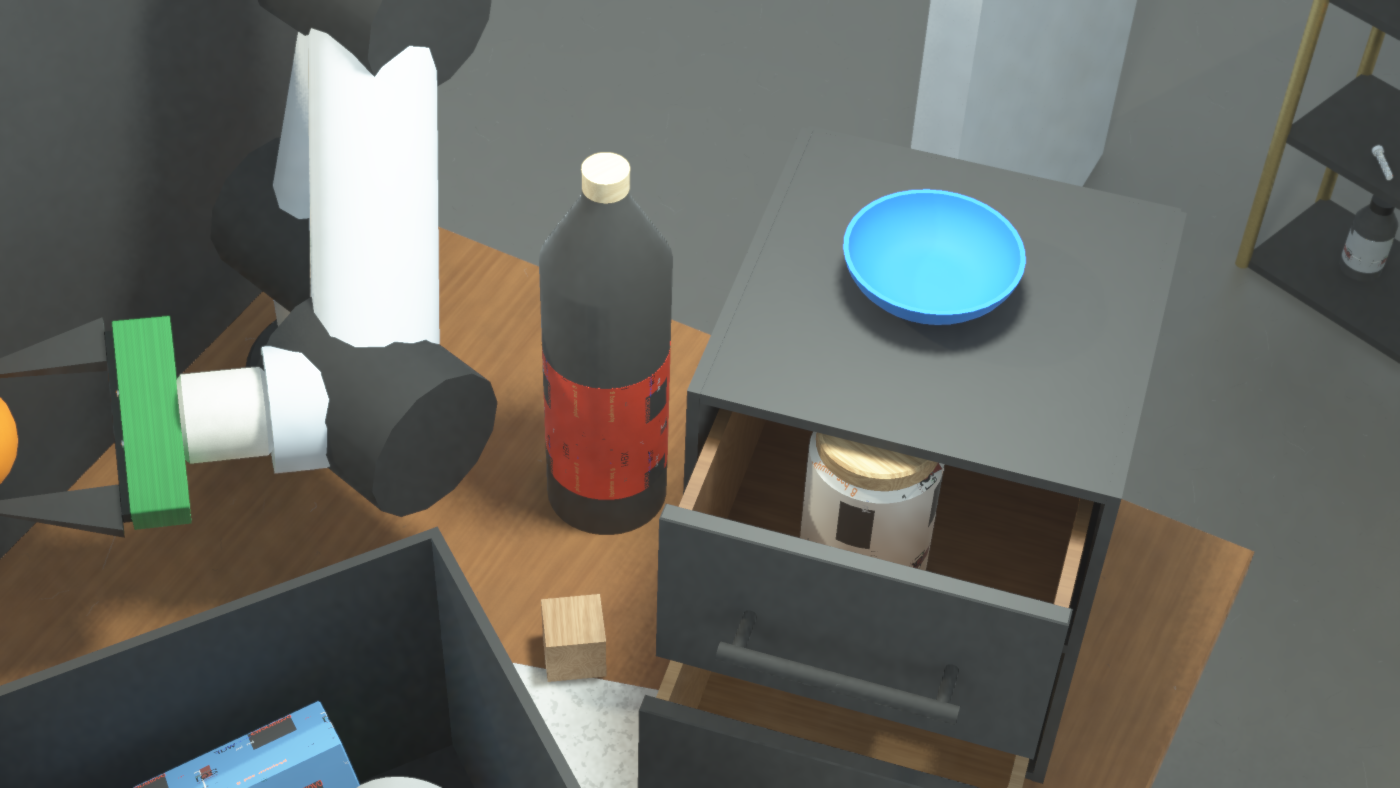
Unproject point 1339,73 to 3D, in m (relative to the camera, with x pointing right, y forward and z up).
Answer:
(0.901, 2.950, 0.451)

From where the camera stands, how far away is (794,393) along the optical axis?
1.21 m

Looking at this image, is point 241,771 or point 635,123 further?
point 635,123

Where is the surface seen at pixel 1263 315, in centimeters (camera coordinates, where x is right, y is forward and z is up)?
(70.3, 261.4, 9.8)

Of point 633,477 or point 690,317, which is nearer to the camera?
point 633,477

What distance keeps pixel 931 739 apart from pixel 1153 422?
3.864ft

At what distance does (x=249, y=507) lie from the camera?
4.990 ft

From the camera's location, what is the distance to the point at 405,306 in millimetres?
1351

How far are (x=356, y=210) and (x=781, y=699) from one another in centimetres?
42.9

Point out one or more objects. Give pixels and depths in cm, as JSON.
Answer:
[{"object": "bowl", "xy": [933, 256], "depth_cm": 129.1}]

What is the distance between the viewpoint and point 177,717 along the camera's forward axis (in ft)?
4.03

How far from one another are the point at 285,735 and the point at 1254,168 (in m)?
1.94

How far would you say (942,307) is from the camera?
1260 millimetres

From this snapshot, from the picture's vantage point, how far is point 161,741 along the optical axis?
1.24 m

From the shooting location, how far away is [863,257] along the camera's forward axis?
4.187ft

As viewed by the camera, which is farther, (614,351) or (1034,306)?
(614,351)

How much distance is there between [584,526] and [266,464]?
0.24 meters

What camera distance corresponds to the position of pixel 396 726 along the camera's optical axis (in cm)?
133.9
